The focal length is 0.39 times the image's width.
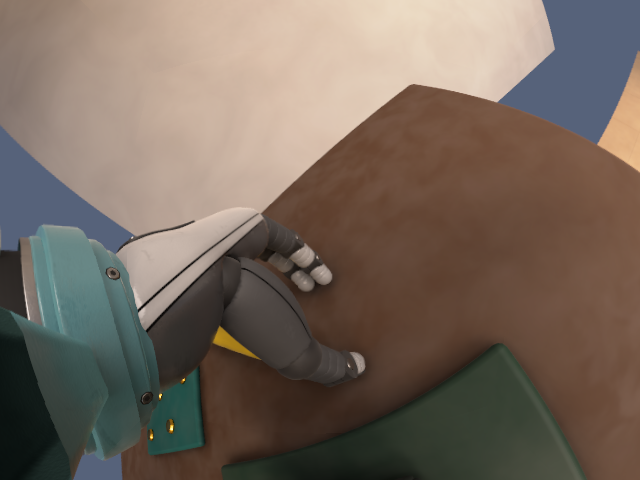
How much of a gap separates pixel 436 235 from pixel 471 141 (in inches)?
3.96

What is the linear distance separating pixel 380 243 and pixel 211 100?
3.201 feet

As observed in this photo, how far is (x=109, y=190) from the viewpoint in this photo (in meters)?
0.855

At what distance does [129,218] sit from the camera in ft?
3.191

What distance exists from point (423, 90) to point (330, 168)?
16.9 cm

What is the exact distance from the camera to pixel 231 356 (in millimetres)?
229

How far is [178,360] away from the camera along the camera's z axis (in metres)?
0.053

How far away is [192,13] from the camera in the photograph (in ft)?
1.854

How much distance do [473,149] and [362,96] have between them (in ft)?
3.285

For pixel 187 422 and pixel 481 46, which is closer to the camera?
pixel 187 422

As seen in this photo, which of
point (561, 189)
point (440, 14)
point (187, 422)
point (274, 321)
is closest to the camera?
point (274, 321)

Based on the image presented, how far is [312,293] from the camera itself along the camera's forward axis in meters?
0.207

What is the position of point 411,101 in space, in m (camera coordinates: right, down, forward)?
(0.118, -0.179, 0.268)

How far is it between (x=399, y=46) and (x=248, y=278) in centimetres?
127.0

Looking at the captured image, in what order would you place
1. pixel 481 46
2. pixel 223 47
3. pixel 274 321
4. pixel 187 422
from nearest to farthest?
pixel 274 321 < pixel 187 422 < pixel 223 47 < pixel 481 46

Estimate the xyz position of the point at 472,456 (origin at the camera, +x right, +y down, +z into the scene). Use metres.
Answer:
(0.069, 0.098, 0.065)

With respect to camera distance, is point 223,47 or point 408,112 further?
point 223,47

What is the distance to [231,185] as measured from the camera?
1.069 metres

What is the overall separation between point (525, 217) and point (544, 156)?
61 millimetres

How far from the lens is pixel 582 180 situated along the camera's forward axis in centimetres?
9.5

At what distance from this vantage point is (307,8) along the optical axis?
0.682 metres

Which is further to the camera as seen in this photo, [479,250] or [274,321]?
[479,250]

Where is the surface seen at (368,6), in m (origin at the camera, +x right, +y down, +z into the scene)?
(0.211, -1.018, 0.716)
